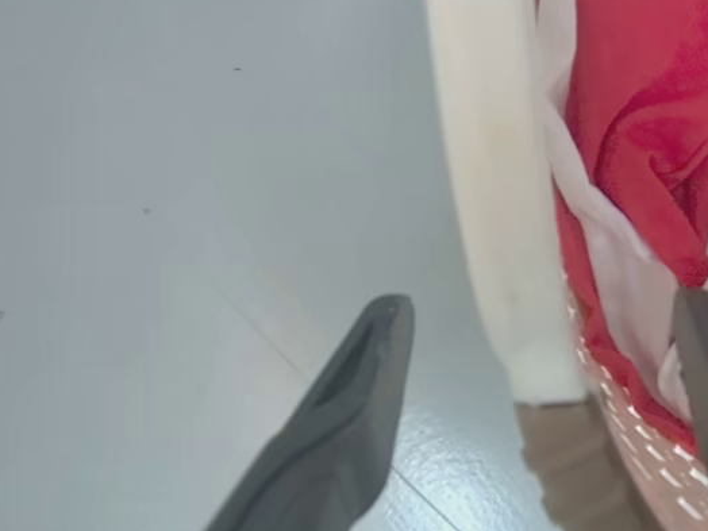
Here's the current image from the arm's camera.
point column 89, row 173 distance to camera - 21.7 cm
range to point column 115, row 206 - 21.7 cm
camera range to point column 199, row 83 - 21.6 cm
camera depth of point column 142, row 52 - 21.7 cm
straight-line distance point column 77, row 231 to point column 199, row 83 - 5.4 cm
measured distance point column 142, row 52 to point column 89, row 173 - 3.8 cm
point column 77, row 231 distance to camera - 21.7 cm
